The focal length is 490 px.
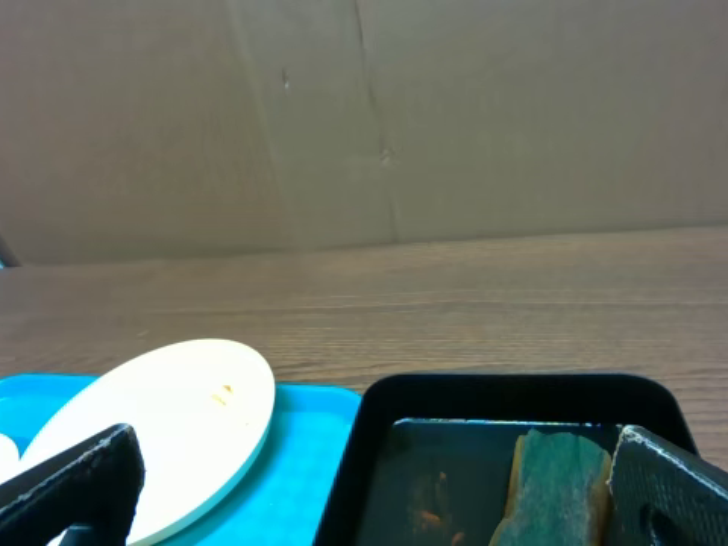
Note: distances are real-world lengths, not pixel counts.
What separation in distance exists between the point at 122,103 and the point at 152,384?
0.430 meters

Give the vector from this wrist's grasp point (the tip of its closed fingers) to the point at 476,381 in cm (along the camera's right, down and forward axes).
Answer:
(7.3, 3.7, 23.0)

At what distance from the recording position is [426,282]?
1.791 ft

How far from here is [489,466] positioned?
1.001 feet

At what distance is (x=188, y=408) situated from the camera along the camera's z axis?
406mm

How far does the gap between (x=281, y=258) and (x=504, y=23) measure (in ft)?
1.304

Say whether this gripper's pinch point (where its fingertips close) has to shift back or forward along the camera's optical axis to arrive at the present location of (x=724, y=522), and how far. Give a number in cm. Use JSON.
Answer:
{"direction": "back", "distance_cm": 3.0}

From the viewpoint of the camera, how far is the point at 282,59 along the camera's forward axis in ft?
1.890

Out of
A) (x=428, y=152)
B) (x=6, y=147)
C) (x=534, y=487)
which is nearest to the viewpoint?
(x=534, y=487)

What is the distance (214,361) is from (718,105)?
0.543m

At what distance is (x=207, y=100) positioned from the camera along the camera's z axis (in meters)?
0.627

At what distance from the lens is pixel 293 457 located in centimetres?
34.5

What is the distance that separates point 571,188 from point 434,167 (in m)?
0.160

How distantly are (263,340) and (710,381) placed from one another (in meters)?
0.382

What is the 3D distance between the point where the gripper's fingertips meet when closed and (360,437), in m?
0.226

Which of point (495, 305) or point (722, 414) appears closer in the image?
point (722, 414)

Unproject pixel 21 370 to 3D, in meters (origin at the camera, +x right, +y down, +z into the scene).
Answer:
(-0.368, 0.105, 0.534)

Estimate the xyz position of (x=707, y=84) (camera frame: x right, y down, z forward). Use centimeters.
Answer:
(34.0, -18.7, 47.4)

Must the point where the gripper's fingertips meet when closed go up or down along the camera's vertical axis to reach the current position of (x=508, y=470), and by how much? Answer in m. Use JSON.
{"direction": "down", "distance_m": 0.087}

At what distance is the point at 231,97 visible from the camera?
2.025 feet

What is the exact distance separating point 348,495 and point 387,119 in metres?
0.429

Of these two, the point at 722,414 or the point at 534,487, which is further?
the point at 722,414

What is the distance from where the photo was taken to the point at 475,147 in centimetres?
56.7

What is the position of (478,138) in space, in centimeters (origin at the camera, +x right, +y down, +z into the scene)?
(13.2, -15.4, 56.0)

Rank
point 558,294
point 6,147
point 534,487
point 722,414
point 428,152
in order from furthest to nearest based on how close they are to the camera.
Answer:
point 6,147, point 428,152, point 558,294, point 722,414, point 534,487

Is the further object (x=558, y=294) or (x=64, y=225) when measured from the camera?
(x=64, y=225)

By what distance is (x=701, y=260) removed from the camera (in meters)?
0.481
